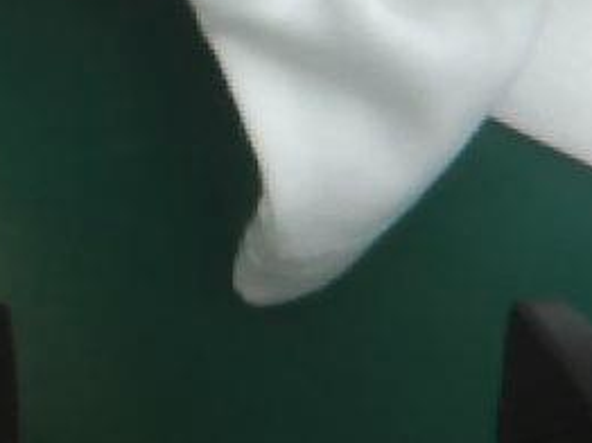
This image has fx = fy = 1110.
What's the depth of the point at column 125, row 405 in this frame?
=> 17.7cm
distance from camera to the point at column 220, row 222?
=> 16.9cm
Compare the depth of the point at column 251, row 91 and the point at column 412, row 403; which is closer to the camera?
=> The point at column 251, row 91
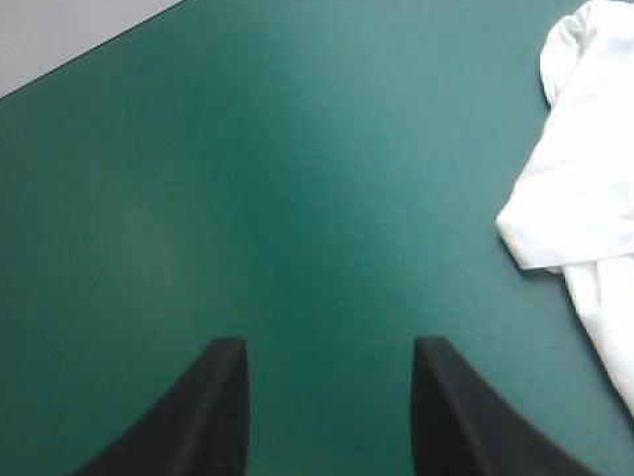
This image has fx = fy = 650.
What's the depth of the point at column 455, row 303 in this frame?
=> 42.3cm
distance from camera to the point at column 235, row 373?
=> 10.4cm
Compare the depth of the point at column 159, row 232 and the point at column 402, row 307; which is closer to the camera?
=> The point at column 402, row 307
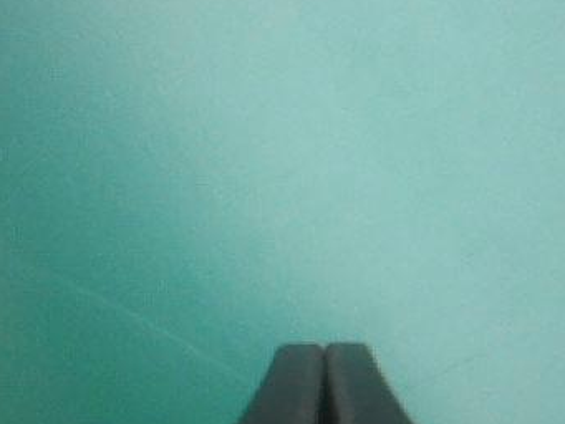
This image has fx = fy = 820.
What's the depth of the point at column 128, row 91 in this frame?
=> 32.0cm
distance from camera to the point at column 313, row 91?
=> 31.7cm
